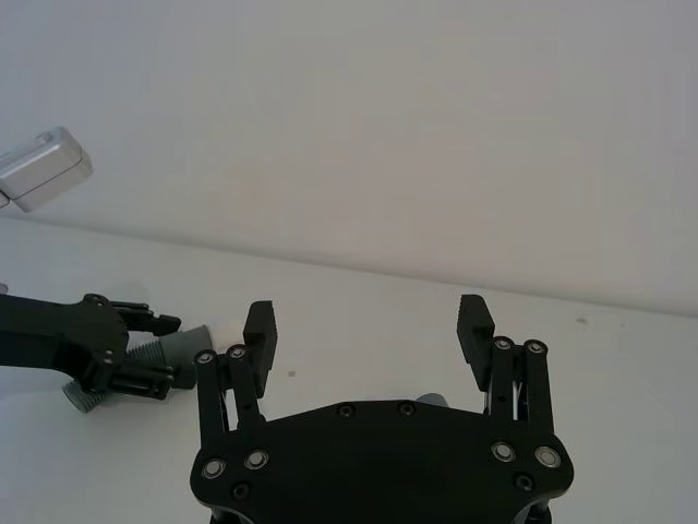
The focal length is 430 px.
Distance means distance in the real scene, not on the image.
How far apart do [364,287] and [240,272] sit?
0.134 m

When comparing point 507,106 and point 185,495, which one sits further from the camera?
point 507,106

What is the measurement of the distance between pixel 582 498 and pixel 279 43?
15.55 inches

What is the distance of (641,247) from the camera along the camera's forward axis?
37.4cm

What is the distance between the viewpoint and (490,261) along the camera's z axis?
0.424 metres

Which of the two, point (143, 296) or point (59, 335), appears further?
point (143, 296)

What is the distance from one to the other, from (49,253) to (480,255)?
18.48 inches

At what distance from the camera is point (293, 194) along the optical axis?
44.1cm

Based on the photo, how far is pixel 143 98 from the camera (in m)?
0.416

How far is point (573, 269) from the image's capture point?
404mm

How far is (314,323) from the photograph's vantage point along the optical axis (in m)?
0.390

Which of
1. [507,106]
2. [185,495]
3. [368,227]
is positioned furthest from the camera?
[368,227]

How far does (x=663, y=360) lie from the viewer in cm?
36.2

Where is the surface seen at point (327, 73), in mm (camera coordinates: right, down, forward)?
(-20, -159, 360)

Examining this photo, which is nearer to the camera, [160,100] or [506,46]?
[506,46]

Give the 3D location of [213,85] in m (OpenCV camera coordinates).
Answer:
(-0.127, -0.162, 0.392)

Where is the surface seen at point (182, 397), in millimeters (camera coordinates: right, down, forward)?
(-124, 100, 314)

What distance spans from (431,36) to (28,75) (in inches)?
15.69

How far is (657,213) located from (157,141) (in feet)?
1.547

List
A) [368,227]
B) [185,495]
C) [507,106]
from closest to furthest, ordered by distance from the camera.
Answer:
[185,495] → [507,106] → [368,227]

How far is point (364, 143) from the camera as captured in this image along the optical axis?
388 millimetres

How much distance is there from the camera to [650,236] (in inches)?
14.43

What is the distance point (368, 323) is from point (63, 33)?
0.389 meters
